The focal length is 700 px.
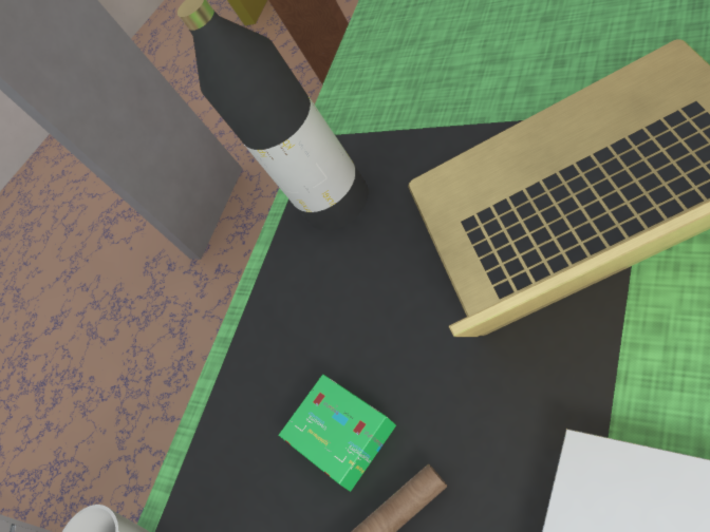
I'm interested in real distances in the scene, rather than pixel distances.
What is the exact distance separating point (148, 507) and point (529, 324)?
1.472 ft

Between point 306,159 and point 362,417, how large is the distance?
0.282 meters

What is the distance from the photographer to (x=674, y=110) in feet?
2.373

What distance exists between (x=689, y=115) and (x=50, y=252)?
225.9 centimetres

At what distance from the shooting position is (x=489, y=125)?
83.8cm

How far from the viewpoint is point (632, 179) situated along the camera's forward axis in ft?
2.296

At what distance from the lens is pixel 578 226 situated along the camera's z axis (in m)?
0.699

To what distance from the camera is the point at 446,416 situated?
2.179 feet

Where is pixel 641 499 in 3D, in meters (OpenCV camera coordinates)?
(0.212, 0.173, 0.525)

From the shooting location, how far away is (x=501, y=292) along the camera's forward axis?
695 millimetres

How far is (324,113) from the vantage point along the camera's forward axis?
0.984 meters

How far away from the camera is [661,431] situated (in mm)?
579

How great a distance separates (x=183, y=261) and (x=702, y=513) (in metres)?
1.812

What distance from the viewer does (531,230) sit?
71.8 cm

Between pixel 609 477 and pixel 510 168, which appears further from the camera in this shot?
pixel 510 168

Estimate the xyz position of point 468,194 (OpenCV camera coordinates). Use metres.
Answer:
(0.125, -0.079, 0.779)

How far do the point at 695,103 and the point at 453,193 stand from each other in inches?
10.11

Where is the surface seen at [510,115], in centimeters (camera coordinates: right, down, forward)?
(18.4, -17.7, 83.2)

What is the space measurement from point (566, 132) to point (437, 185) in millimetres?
150
